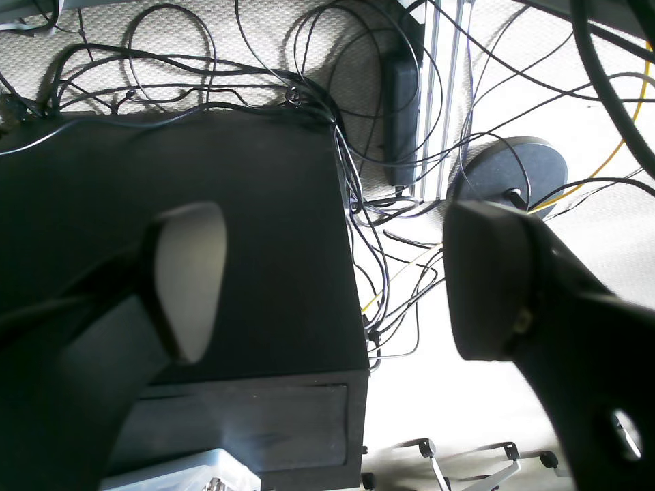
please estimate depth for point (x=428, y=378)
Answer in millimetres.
The camera is 1067 millimetres from point (x=428, y=378).

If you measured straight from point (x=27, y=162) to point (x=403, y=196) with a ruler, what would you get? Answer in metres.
The distance is about 0.540 metres.

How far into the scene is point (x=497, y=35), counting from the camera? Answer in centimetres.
Point (x=497, y=35) sits about 53.9 centimetres away.

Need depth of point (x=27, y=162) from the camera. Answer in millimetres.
Maybe 446 millimetres.

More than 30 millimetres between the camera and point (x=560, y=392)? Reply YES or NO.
YES

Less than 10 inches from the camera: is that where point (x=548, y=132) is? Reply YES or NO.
NO

